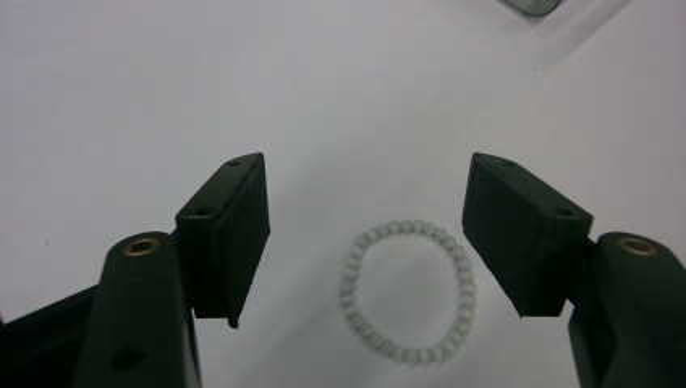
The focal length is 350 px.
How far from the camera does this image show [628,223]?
168 mm

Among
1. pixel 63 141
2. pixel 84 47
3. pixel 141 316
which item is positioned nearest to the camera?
pixel 141 316

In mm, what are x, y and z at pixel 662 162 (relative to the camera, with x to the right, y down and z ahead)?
(162, -16, 177)

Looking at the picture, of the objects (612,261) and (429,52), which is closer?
(612,261)

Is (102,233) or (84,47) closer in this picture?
(102,233)

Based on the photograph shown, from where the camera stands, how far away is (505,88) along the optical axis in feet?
0.655

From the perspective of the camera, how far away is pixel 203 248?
0.244 ft

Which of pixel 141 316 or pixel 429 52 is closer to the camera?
pixel 141 316

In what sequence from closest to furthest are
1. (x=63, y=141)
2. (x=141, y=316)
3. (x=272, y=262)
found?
(x=141, y=316) → (x=272, y=262) → (x=63, y=141)

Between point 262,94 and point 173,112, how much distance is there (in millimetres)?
55

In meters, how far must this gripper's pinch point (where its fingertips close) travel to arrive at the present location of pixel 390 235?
0.068

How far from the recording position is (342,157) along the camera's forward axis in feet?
0.633

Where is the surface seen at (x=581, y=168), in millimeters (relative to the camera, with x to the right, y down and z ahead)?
(123, -13, 180)

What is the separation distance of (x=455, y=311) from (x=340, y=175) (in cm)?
8.8

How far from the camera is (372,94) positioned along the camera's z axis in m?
0.205

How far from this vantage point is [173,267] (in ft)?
0.220

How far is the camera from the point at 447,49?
0.696ft

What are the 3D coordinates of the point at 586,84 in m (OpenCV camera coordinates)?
(0.137, -0.062, 0.196)

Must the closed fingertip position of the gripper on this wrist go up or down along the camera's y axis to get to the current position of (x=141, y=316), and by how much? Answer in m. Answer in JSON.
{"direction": "down", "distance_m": 0.018}

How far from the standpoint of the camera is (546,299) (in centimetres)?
8.1

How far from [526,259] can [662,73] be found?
0.193m

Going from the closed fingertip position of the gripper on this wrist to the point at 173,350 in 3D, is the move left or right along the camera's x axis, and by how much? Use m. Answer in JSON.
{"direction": "left", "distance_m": 0.035}

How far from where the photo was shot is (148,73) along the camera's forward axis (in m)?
0.224

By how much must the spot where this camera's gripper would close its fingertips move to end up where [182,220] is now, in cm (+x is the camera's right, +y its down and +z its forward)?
(-4.4, 0.4, -3.8)

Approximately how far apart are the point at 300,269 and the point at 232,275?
0.311 ft

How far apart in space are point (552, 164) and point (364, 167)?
98 millimetres

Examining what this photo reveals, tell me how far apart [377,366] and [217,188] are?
0.374ft
